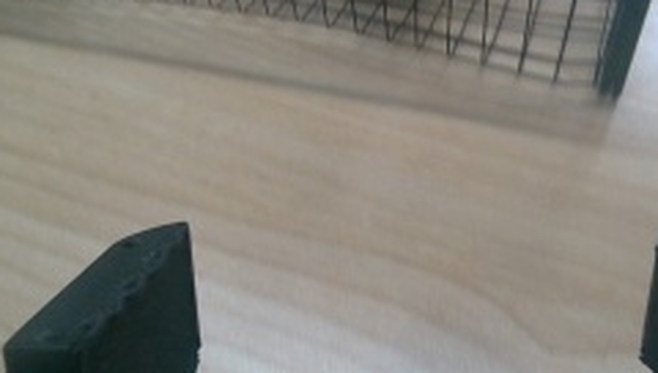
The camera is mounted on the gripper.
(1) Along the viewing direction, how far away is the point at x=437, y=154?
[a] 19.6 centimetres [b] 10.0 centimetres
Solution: [a] 19.6 centimetres
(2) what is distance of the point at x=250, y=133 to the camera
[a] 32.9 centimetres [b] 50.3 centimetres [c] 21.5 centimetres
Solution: [c] 21.5 centimetres
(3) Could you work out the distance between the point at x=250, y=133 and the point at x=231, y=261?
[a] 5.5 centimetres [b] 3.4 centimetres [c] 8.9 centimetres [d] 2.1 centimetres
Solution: [a] 5.5 centimetres
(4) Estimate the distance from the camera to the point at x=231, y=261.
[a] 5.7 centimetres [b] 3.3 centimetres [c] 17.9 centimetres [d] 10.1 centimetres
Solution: [c] 17.9 centimetres
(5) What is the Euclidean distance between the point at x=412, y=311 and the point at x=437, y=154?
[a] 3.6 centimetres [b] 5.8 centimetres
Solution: [b] 5.8 centimetres
